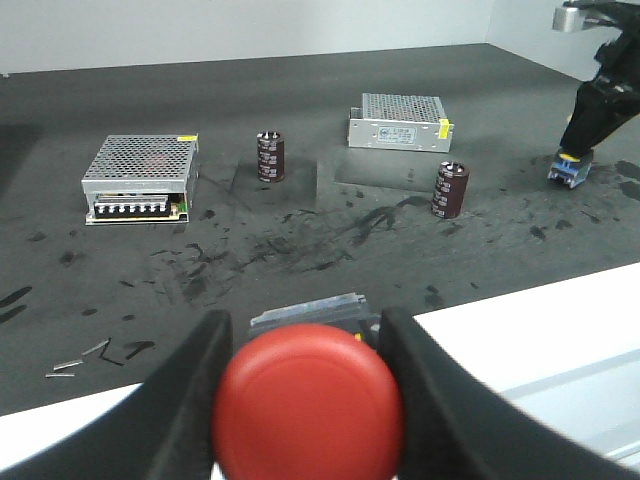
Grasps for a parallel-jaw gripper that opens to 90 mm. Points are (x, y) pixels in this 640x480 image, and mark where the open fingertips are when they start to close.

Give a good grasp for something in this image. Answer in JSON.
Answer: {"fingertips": [[423, 190], [474, 199]]}

